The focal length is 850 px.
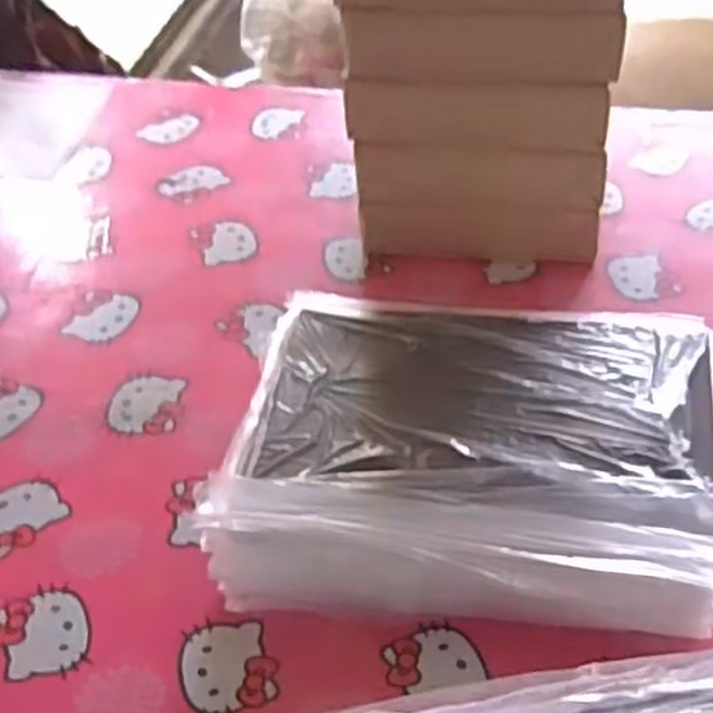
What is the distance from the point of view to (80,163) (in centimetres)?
119.3

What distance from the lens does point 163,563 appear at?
727 mm

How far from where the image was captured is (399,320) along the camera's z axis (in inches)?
32.08

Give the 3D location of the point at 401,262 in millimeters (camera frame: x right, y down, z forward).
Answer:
(57, -96, 999)

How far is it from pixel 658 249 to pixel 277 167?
48.0 cm

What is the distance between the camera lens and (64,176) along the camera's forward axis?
1177 millimetres

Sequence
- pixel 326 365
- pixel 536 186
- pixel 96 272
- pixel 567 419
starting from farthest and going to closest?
pixel 96 272 → pixel 536 186 → pixel 326 365 → pixel 567 419

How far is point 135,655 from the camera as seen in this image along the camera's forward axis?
0.662 metres

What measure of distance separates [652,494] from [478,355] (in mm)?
214

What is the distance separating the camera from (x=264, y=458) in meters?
0.706

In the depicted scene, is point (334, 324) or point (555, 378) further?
point (334, 324)

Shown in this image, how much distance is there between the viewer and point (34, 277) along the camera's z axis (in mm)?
1031

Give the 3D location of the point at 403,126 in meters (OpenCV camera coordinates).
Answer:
(0.054, -0.214, 0.912)

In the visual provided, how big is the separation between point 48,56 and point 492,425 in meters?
1.315

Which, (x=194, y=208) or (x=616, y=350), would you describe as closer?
(x=616, y=350)

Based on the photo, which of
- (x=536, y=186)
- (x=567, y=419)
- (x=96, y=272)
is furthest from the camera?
(x=96, y=272)

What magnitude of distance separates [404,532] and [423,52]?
460 millimetres

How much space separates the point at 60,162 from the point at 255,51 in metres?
0.882

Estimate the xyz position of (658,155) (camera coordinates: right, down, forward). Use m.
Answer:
(0.384, -0.243, 1.111)

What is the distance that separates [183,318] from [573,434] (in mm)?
462

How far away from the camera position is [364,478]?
670 mm

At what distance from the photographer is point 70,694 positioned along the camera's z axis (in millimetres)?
644
